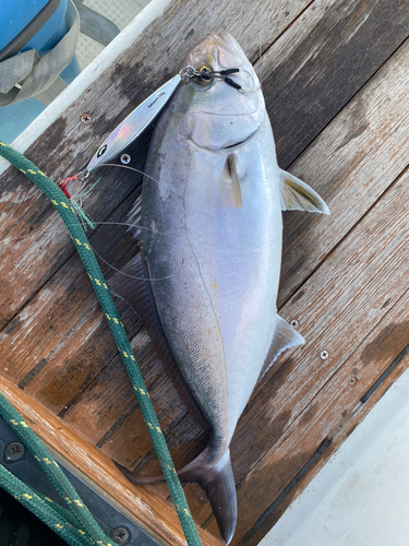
Work out how long the fishing lure is. [millimetres] Leave out the unit. -> 150
what is distance of the fishing lure to the camera
[millimetres] Leave out the unit. -> 386
